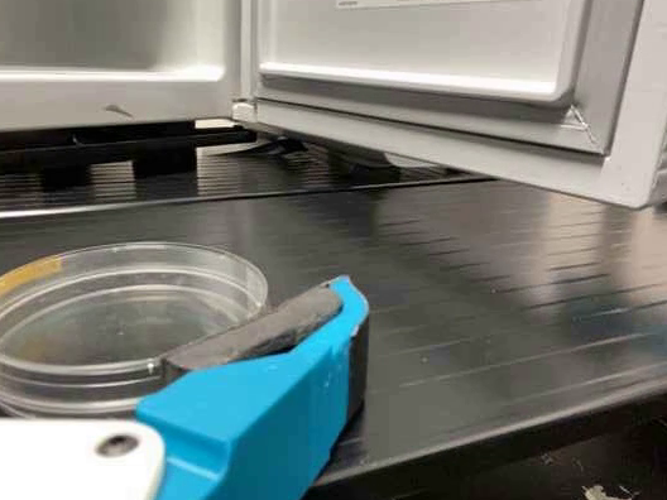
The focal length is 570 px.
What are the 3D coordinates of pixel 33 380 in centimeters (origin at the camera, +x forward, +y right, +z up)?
(14.2, -7.6, -3.3)

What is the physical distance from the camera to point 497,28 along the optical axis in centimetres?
28.0

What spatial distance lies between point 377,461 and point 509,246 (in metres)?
0.20

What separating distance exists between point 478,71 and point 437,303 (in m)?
0.13

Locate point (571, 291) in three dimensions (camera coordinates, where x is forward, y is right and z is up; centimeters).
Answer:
(26.0, 10.5, -1.8)

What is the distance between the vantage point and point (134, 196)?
38.8cm

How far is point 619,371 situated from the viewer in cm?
19.5

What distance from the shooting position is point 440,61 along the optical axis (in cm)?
31.4

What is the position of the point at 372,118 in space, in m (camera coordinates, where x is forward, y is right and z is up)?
(0.370, 0.025, 0.086)

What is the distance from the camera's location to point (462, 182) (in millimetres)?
479

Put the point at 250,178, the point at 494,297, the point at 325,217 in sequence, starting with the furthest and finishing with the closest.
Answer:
the point at 250,178 > the point at 325,217 > the point at 494,297

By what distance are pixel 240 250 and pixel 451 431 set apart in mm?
163

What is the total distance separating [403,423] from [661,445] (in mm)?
341

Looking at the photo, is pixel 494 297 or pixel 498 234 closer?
pixel 494 297

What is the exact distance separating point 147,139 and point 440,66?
0.26m

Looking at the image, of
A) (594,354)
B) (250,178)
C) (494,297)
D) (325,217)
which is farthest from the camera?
(250,178)

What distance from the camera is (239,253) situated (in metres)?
0.29

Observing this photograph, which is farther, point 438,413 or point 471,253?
point 471,253

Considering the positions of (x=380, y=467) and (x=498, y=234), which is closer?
(x=380, y=467)

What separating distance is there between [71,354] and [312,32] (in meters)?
0.30

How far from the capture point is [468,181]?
481 mm

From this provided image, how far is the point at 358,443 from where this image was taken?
0.15m

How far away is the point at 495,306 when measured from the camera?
241 millimetres
